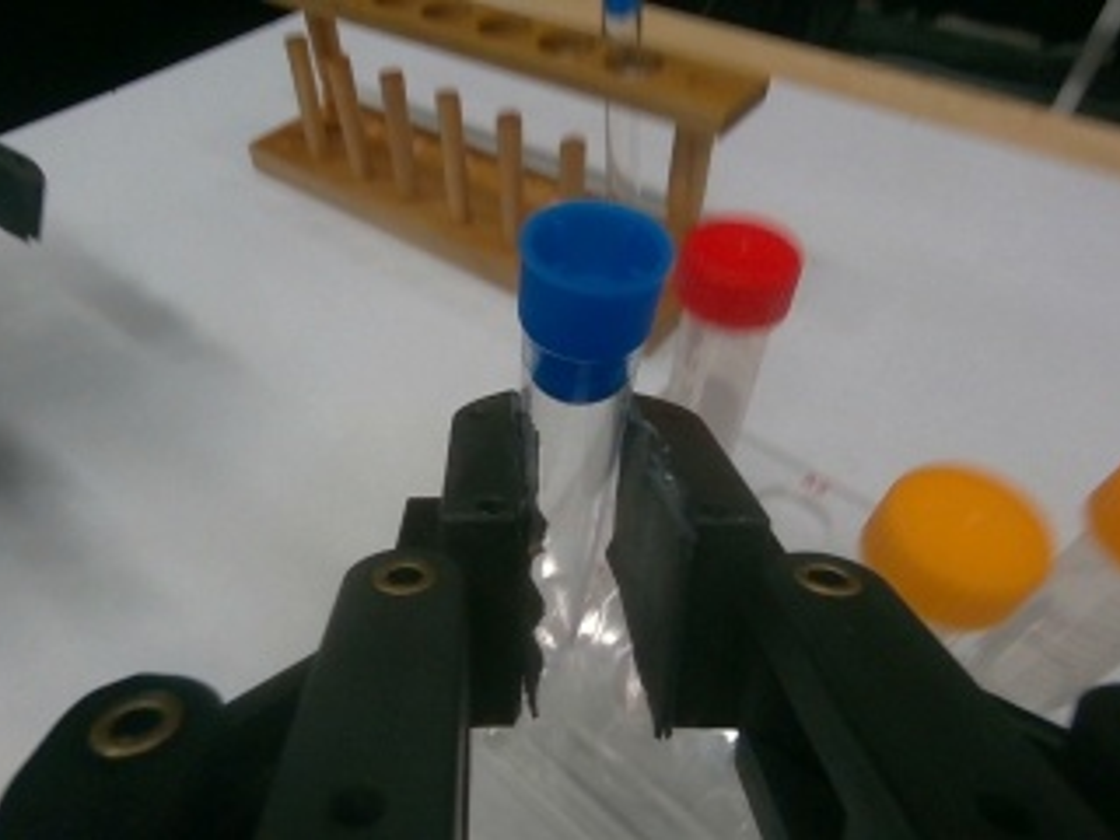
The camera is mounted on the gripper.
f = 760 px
Can the hand, opened 2.7 cm, get around the blue cap near [593, 288]? yes
Tell me how long the blue cap near [593, 288] is, end to end. about 2.0 cm
Report the depth value at the red-capped tube near [736, 281]. about 12.6 cm
